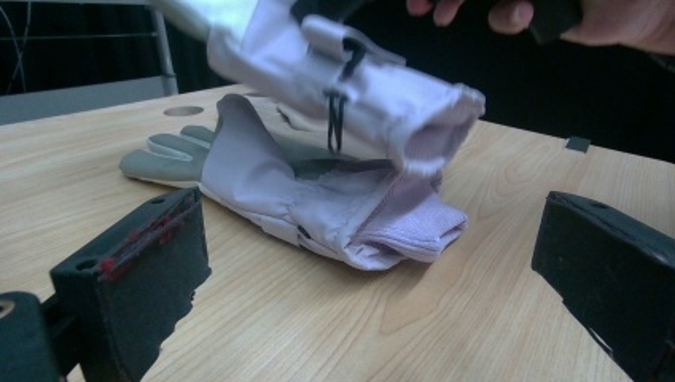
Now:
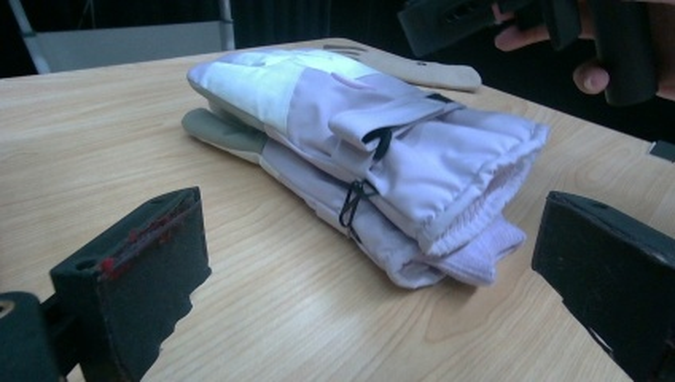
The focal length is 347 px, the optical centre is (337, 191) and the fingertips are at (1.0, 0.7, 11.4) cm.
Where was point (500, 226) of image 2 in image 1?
[442, 209]
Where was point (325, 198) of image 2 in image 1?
[270, 209]
